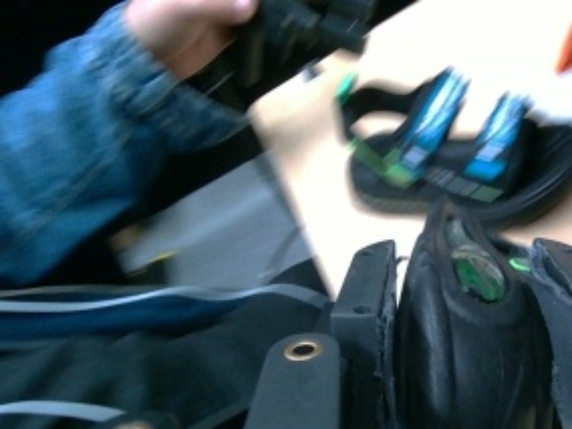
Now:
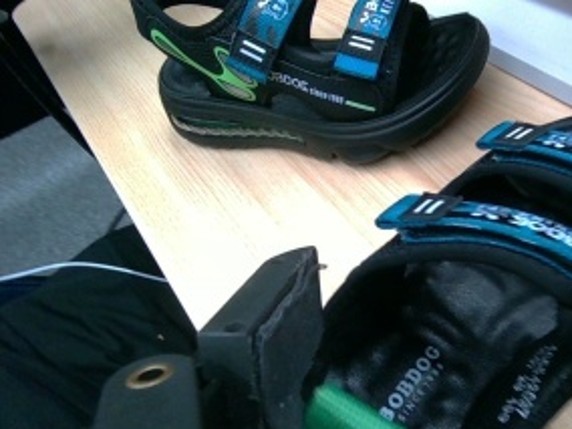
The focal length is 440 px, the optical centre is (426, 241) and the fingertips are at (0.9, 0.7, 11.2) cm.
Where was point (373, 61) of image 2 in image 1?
[494, 168]
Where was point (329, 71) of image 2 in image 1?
[461, 175]
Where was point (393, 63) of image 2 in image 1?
[509, 168]
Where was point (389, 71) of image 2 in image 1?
[506, 174]
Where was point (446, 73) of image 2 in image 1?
[551, 173]
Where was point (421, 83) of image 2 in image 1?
[531, 180]
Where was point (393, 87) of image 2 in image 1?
[509, 183]
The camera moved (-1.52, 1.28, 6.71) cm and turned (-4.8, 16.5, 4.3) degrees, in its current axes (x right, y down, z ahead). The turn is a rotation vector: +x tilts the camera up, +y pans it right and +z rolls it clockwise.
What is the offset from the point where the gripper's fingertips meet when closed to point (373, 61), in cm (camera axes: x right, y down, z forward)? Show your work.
Match in image 1: (494, 168)
Lens distortion: small
Without the rotation = (494, 168) rotated by (4.8, -16.5, -4.3) degrees = (359, 129)
Shift in y = 129 - 61 = 68 px
Pixels from centre = 129 - 241 = -112 px
Depth = (focal length · move down - pixels from centre · move ahead) / shift = (440 · 1.28 - (-112) · 6.71) / 68 = (563.2 - (-751.52)) / 68 = 1314.72 / 68 = 19.3 cm
Right of the camera = (x - centre x) · depth / focal length = (373 - 426) · 19.3 / 440 = -2.3 cm
Down from the camera = (y - centre y) · depth / focal length = (61 - 241) · 19.3 / 440 = -7.9 cm
From the fingertips = (right, down, depth) - fingertips = (-2.3, -7.9, 19.3) - (0.9, 0.7, 11.2) = (-3.2, -8.6, 8.1) cm
Between the fingers? no
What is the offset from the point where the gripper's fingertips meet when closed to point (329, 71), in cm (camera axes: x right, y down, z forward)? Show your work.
Match in image 1: (461, 175)
Lens distortion: small
Without the rotation = (461, 175) rotated by (4.8, -16.5, -4.3) degrees = (326, 137)
Shift in y = 137 - 71 = 66 px
Pixels from centre = 137 - 241 = -104 px
Depth = (focal length · move down - pixels from centre · move ahead) / shift = (440 · 1.28 - (-104) · 6.71) / 66 = (563.2 - (-697.84)) / 66 = 1261.04 / 66 = 19.1 cm
Right of the camera = (x - centre x) · depth / focal length = (329 - 426) · 19.1 / 440 = -4.2 cm
Down from the camera = (y - centre y) · depth / focal length = (71 - 241) · 19.1 / 440 = -7.4 cm
From the fingertips = (right, down, depth) - fingertips = (-4.2, -7.4, 19.1) - (0.9, 0.7, 11.2) = (-5.1, -8.1, 7.9) cm
Between the fingers? no
